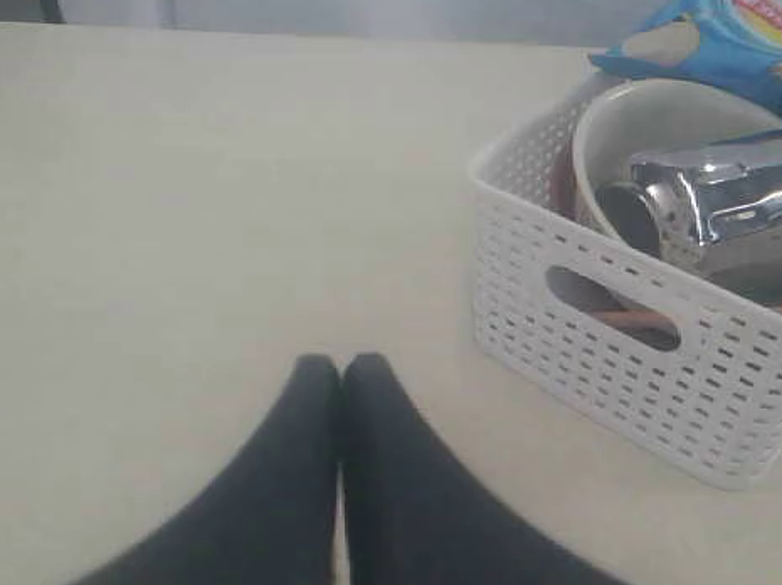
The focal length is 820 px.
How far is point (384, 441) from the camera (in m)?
0.089
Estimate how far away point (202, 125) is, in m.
0.604
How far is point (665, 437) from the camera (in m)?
0.326
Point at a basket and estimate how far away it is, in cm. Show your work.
Pixel: (713, 399)
Opposite edges: (487, 150), (779, 452)
Apparent span = √((779 - 487)² + (452 - 150)²) = 420 px
True span ≈ 15.6 cm
Depth = focal length × true span / apparent span = 820 × 15.6 / 420 = 30.5 cm
